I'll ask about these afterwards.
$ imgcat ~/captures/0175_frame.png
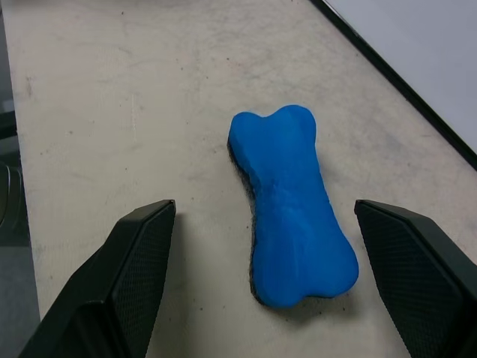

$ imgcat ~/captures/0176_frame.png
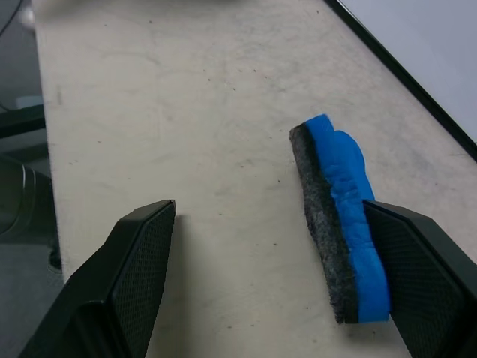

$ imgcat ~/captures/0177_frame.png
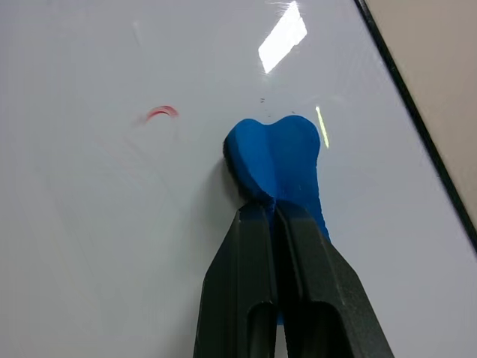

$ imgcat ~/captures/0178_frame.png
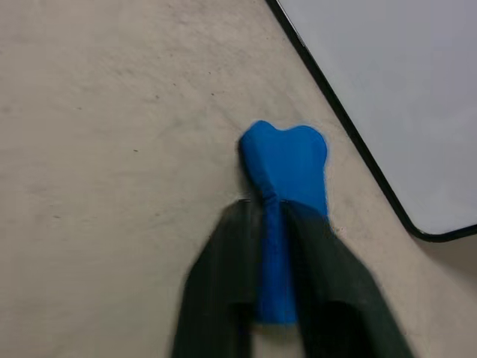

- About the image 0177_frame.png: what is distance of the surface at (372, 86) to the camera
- About 0.140 metres
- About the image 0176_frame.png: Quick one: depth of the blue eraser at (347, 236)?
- About 0.092 metres
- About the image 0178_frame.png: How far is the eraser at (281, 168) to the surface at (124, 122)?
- About 0.061 metres
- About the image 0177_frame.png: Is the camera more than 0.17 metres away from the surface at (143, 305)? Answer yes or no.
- No
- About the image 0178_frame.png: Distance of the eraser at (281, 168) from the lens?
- About 0.113 metres
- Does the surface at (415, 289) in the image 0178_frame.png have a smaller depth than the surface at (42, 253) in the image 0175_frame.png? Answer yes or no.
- No
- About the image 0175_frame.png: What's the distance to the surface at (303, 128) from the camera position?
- About 0.115 metres
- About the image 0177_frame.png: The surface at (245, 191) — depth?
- About 0.104 metres
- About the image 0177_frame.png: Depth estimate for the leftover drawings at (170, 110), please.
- About 0.121 metres
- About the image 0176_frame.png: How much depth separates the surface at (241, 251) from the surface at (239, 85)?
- About 0.038 metres
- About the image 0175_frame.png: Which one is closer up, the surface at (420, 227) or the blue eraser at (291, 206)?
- The surface at (420, 227)
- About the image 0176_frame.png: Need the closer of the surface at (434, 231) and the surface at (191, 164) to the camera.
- The surface at (434, 231)
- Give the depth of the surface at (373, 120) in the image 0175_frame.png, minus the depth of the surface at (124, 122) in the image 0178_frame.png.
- 0.040 metres
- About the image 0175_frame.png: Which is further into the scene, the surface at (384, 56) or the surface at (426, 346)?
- The surface at (384, 56)
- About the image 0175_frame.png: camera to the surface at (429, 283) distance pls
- About 0.067 metres
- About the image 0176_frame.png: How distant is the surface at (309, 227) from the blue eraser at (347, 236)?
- About 0.019 metres
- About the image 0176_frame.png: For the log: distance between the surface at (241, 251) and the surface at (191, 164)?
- About 0.041 metres
